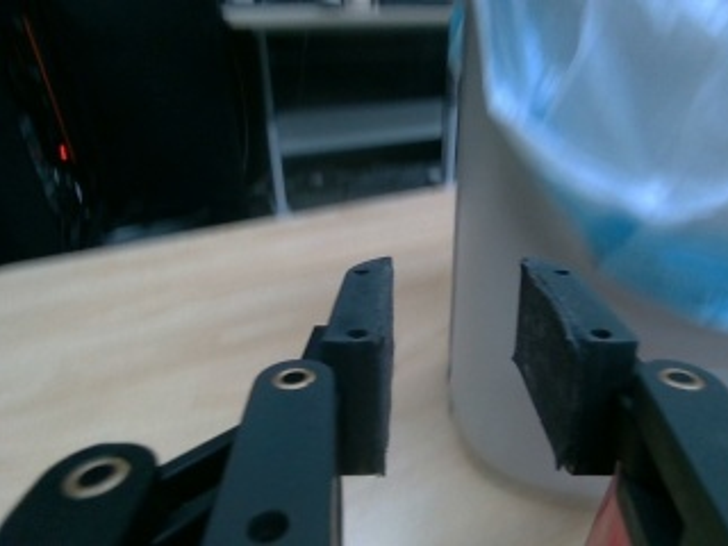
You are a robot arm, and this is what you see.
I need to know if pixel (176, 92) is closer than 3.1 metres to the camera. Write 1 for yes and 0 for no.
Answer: 1
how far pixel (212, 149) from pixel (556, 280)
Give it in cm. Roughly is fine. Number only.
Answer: 170
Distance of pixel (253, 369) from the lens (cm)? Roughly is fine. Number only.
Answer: 35
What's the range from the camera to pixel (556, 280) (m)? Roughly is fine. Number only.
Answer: 0.09
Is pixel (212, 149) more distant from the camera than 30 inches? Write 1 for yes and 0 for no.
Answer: 1
